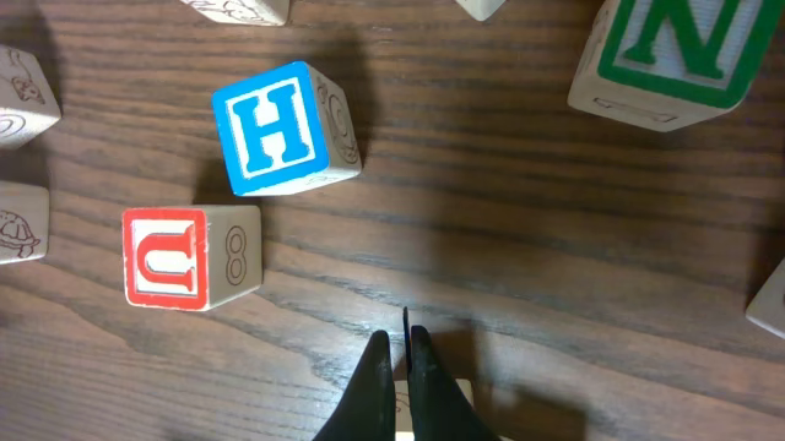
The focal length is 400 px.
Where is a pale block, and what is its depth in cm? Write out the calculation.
Position in the image: (28, 104)
Edges: (30, 54), (30, 140)
Span in pixels = 140 - 54 = 86 px
Real span ≈ 3.4 cm
Distance from the camera = focal length · real span / span in pixels = 400 · 3.4 / 86 = 15.8 cm
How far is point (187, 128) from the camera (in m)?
0.148
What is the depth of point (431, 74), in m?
0.126
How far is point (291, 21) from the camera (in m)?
0.136
